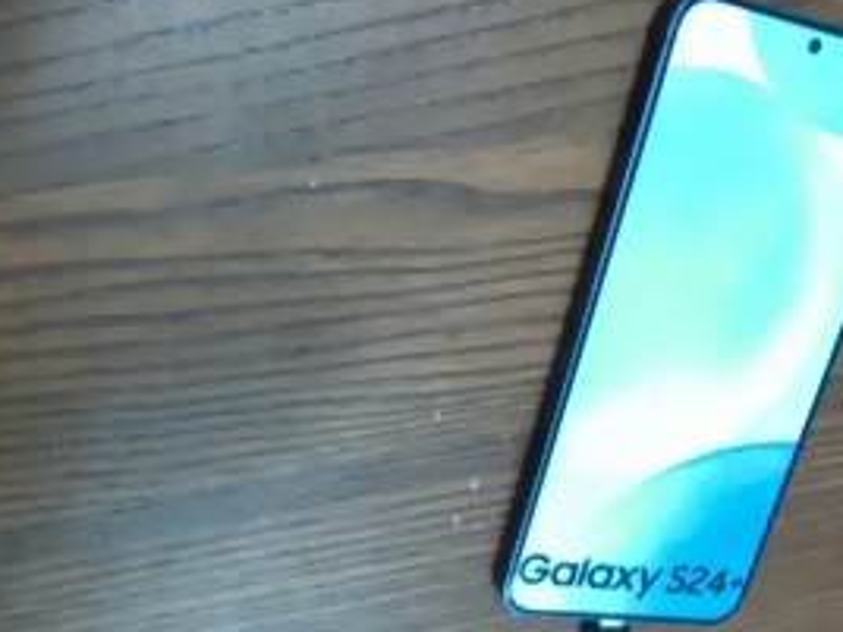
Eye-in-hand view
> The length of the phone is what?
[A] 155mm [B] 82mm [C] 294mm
A
